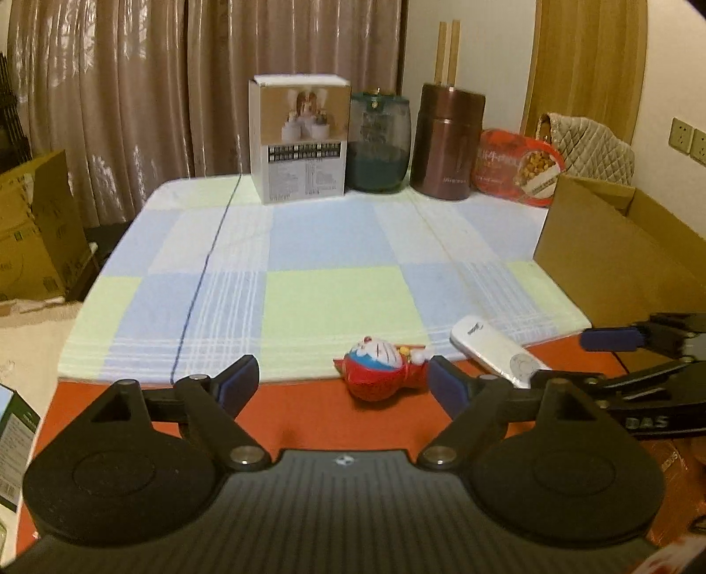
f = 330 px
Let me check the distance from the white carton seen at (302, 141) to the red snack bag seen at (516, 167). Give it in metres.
0.396 m
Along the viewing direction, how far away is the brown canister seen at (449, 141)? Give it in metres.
0.480 m
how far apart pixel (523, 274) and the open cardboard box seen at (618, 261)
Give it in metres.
0.133 m
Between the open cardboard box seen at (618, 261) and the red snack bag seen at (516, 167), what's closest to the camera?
The open cardboard box
